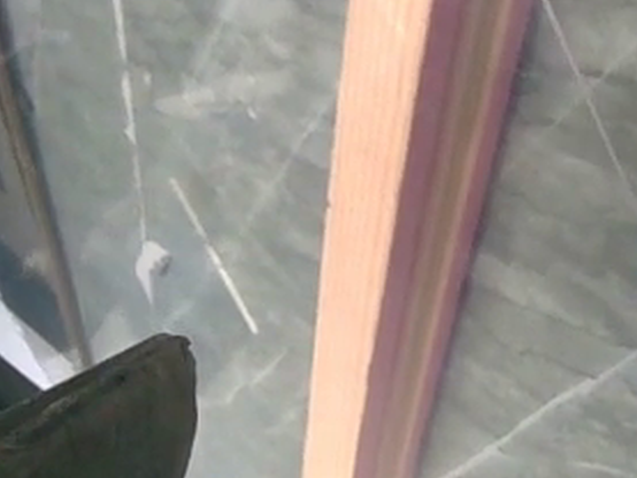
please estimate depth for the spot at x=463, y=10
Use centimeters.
Approx. 14.7 cm.
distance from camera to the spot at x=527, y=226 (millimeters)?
Approx. 179 mm.
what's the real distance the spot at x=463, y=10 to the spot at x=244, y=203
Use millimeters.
Approx. 109 mm.
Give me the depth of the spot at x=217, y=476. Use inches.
Approx. 14.1 in.
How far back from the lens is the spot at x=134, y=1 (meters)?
Approx. 0.233 m.
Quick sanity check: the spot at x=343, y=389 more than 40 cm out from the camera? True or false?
False.
